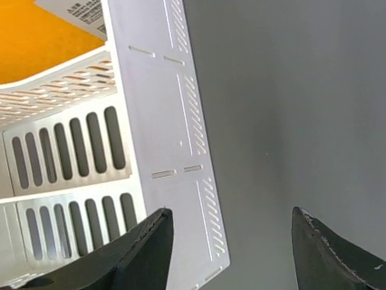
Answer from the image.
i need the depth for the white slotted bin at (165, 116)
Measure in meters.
The white slotted bin at (165, 116) lies at roughly 0.246 m from the camera.
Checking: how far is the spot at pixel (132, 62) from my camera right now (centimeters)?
From where the picture was taken, the spot at pixel (132, 62) is about 22.8 cm away.
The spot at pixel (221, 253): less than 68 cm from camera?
Yes.
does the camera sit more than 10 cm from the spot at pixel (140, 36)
Yes.
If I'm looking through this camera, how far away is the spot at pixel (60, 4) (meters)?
Looking through the camera, the spot at pixel (60, 4) is about 0.241 m away.
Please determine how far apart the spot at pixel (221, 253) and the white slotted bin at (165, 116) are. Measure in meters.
The distance from the spot at pixel (221, 253) to the white slotted bin at (165, 116) is 0.116 m.
